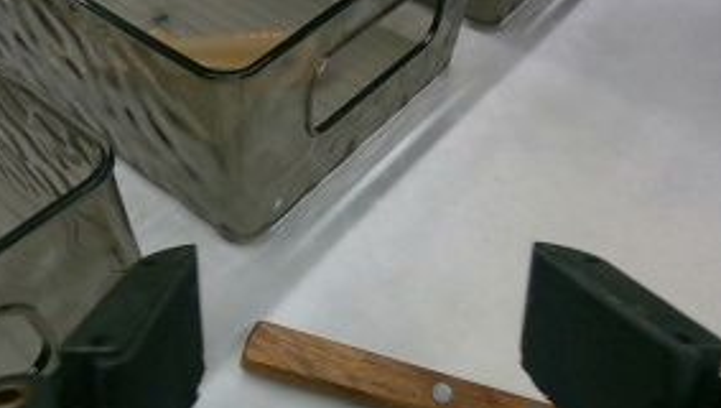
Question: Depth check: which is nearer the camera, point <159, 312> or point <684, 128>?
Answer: Point <159, 312>.

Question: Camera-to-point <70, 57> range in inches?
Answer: 7.4 in.

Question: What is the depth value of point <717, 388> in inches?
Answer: 2.7 in.

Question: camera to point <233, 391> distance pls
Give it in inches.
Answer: 6.6 in.

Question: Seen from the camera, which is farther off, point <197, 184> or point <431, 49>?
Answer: Point <431, 49>.

